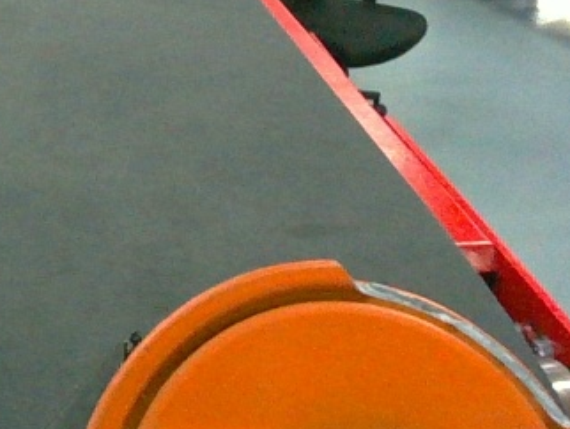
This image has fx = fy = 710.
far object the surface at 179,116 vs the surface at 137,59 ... the surface at 137,59
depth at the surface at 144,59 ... 33in
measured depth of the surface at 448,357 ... 3in
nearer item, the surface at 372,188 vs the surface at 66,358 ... the surface at 66,358
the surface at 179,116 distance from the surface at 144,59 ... 7in
